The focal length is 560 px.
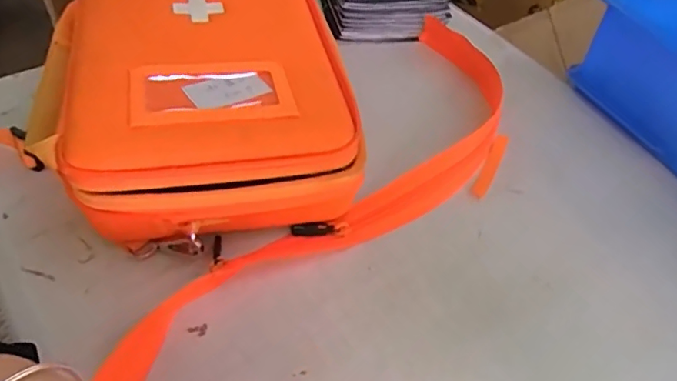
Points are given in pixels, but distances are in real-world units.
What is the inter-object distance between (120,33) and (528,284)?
0.33 metres

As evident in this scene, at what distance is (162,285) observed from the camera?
13.59 inches

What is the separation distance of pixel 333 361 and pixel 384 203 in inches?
4.82

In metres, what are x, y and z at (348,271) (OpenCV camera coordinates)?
(0.006, 0.053, 0.364)

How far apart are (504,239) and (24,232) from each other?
0.33 m

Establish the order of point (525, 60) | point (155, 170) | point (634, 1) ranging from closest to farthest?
point (155, 170), point (634, 1), point (525, 60)

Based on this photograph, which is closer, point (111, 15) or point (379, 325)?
point (379, 325)

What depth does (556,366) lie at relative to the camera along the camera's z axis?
332 mm

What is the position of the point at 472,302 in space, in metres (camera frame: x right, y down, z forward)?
(0.086, 0.072, 0.357)

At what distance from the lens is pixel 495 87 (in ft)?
1.55

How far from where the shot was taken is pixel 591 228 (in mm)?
404

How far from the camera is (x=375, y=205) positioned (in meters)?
0.40

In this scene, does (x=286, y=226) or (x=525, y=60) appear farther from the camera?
(x=525, y=60)

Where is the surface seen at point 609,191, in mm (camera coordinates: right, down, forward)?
(210, 1, 430)

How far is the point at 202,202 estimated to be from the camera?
0.33 meters

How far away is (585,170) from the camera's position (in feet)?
1.46

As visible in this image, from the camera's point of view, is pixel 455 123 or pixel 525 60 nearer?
pixel 455 123

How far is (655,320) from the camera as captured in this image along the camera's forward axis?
0.35 metres

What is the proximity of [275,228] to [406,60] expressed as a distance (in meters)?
0.25

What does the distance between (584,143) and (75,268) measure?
0.40 m

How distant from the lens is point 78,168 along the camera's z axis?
12.46 inches

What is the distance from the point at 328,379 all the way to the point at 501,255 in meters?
0.15

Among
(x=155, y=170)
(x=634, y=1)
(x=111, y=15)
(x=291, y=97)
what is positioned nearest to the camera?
(x=155, y=170)
